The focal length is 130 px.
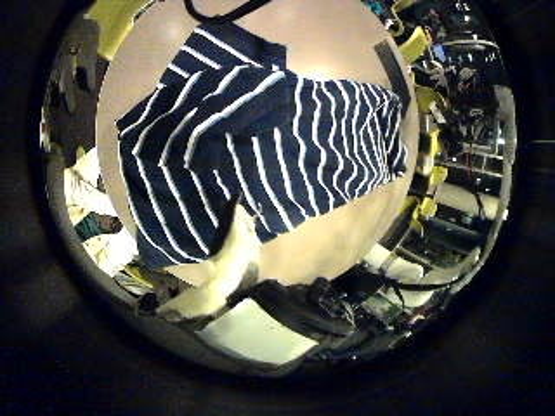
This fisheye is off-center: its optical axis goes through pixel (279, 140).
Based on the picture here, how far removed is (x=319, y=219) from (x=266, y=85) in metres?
0.235

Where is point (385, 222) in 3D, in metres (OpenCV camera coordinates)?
(0.374, 0.291, 0.326)

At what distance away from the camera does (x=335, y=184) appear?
0.640 ft

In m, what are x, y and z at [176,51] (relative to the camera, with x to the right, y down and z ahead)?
(-0.127, -0.109, 0.112)

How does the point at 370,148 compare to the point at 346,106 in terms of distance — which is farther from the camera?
the point at 370,148

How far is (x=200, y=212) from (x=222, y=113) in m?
0.108

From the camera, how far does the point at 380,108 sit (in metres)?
0.221

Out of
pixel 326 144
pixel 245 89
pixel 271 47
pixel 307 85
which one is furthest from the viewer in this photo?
pixel 326 144

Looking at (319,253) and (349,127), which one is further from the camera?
(319,253)

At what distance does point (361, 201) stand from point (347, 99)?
0.230m

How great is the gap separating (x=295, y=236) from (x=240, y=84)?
9.67 inches

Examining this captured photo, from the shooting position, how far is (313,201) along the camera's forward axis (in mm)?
170

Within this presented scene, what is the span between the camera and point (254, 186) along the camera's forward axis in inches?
5.81

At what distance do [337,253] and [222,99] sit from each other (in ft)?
1.338

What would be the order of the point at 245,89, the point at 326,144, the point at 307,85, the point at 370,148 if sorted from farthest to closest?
1. the point at 370,148
2. the point at 326,144
3. the point at 307,85
4. the point at 245,89

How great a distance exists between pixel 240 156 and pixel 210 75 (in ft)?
0.296

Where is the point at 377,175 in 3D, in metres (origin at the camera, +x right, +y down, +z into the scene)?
(0.185, 0.068, 0.208)

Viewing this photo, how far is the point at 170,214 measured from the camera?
0.098 m

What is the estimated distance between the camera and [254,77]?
103 mm

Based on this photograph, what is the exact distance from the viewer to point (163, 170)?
105 millimetres

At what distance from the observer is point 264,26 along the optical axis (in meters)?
0.154

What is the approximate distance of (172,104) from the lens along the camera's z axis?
0.097m

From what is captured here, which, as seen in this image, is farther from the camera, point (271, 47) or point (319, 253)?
point (319, 253)
